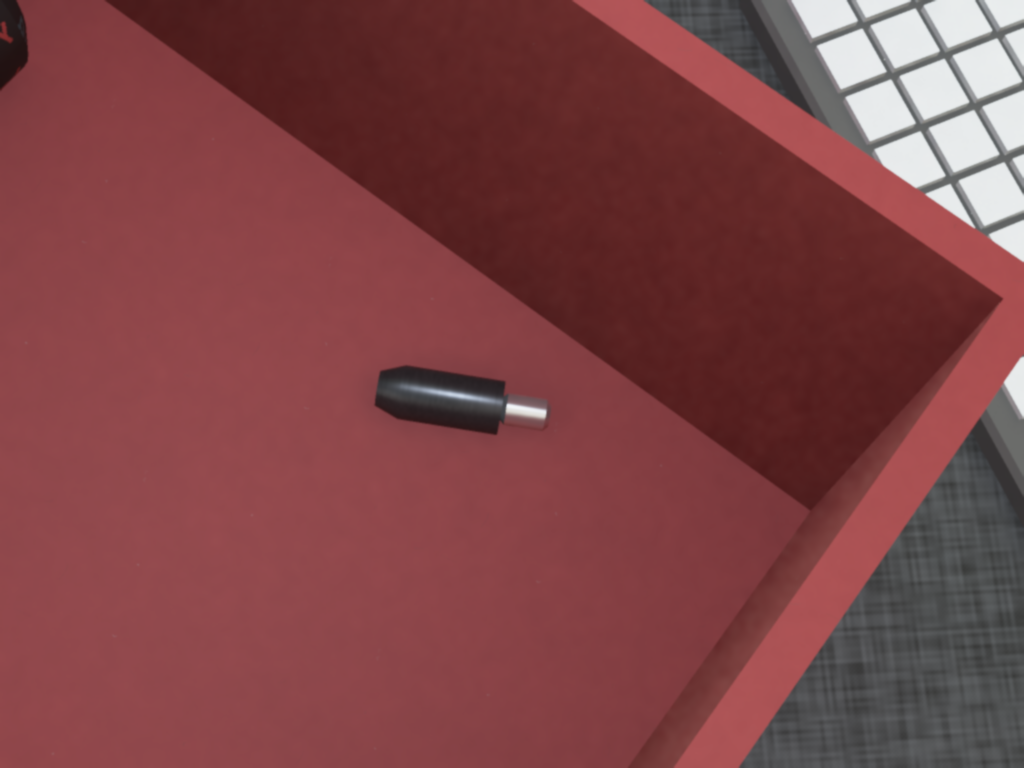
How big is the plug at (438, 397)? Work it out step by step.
Actual size: about 4.9 cm
Endpoints: (377, 388), (549, 415)
Size in the image = sqrt((549 - 377)^2 + (415 - 388)^2) = 174 px
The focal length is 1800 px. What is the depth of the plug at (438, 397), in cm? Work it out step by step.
Distance from the camera = focal length * actual size / size in the image = 1800 * 4.9 / 174 = 50.7 cm
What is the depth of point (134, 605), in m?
0.49
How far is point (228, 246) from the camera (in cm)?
53.2
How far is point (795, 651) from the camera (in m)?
0.34
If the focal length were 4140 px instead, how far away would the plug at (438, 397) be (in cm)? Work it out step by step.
Distance from the camera = focal length * actual size / size in the image = 4140 * 4.9 / 174 = 116.6 cm
